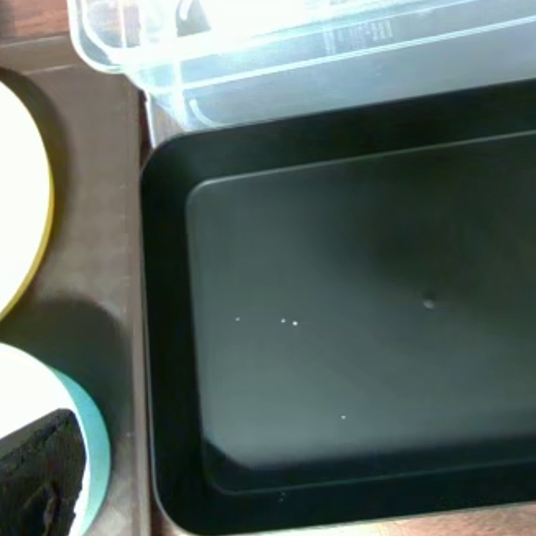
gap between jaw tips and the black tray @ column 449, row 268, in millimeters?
197 mm, roughly.
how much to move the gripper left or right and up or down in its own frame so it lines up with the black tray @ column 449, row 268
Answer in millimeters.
The gripper should go 63 mm to the right and 47 mm down.
